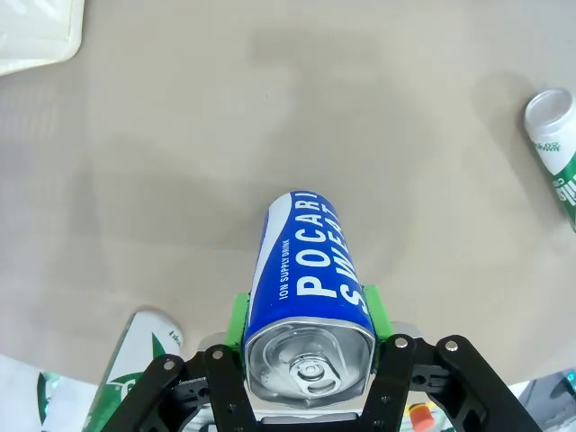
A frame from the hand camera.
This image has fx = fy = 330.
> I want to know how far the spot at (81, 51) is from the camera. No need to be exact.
~17 cm
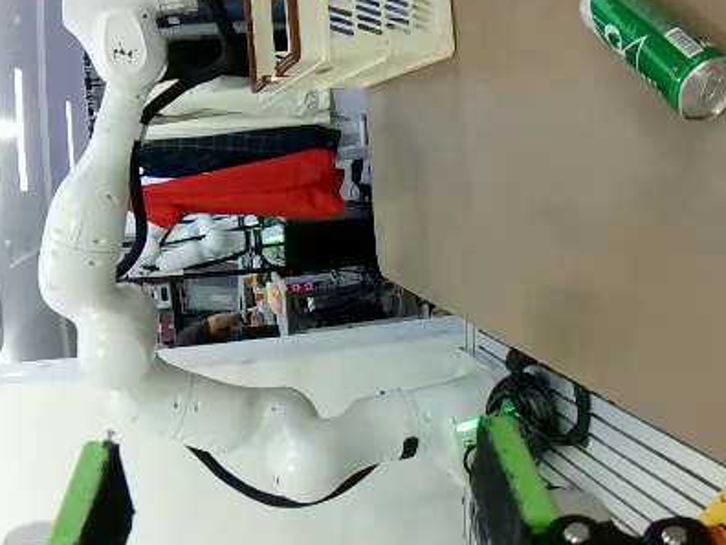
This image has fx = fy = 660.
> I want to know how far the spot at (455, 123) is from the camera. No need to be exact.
~82 cm
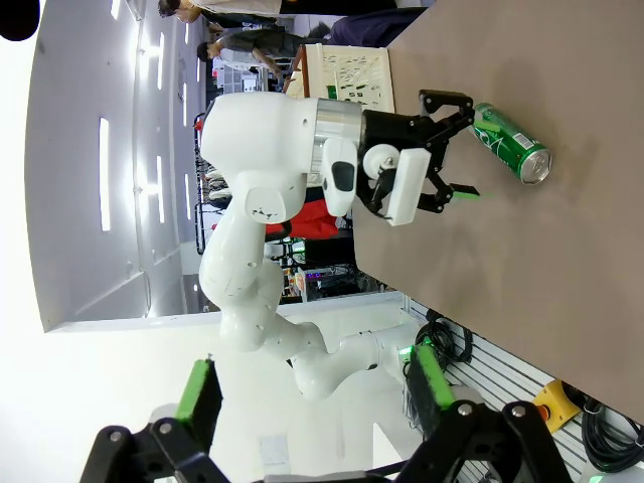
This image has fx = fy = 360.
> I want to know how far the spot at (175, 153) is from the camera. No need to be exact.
~555 cm
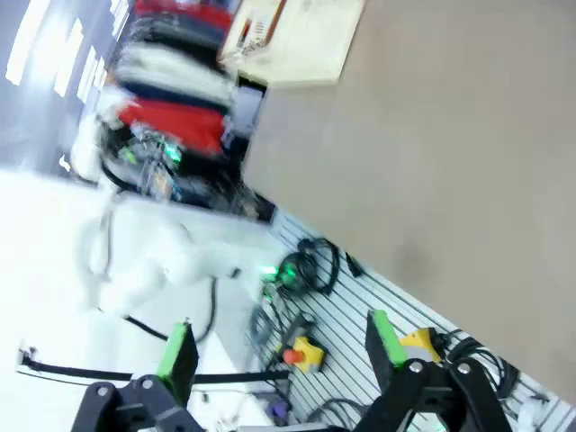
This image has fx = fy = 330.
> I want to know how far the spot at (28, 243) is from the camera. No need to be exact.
~143 cm
